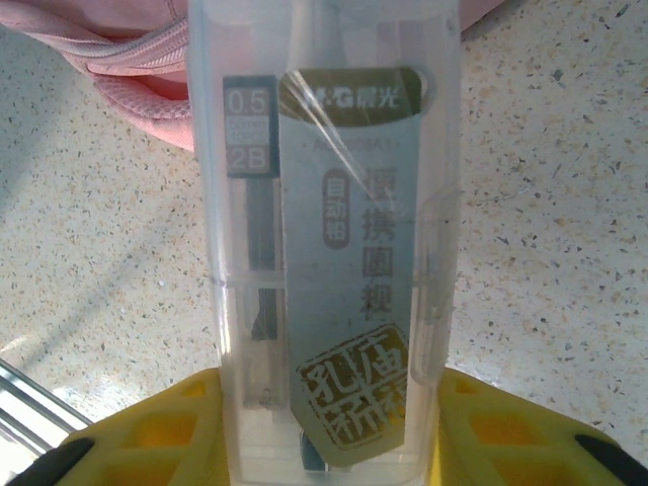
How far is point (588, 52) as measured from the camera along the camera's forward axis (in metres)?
0.151

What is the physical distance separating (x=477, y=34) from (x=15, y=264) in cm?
34.6

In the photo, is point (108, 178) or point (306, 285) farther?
point (108, 178)

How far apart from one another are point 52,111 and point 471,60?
0.266 metres

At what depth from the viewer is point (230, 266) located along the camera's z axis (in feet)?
0.235

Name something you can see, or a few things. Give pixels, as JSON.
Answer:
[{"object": "bag", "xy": [132, 61]}, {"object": "clear plastic stationery case", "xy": [324, 203]}]

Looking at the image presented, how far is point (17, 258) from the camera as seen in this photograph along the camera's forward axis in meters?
0.299

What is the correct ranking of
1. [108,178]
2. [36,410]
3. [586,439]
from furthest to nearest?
[36,410] > [108,178] > [586,439]

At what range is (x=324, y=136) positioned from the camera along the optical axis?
0.204 feet

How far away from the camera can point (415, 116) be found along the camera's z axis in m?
0.061

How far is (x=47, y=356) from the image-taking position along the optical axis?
30.0cm

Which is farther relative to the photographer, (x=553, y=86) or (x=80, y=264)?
(x=80, y=264)

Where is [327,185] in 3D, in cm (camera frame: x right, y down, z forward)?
(0.0, -1.0, 6.4)

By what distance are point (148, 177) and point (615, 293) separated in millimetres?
246

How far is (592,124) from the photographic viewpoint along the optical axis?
15.3 centimetres

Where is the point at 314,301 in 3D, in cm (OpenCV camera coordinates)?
(-0.2, 0.9, 6.9)

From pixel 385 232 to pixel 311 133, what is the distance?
0.064 ft

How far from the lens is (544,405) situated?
172mm
